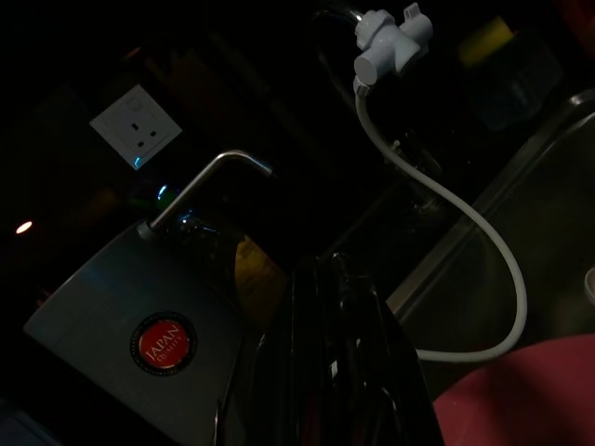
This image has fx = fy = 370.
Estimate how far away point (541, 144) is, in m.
0.537
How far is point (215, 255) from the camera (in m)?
0.464
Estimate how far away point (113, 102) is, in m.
0.490
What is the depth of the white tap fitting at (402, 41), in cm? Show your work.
Real size ≈ 6.8 cm
Edge pixels: (361, 49), (429, 37)
Apparent size = sqrt((429 - 361)^2 + (49 - 37)^2) = 69 px
Distance = focal length * real size / apparent size = 370 * 6.8 / 69 = 36.5 cm
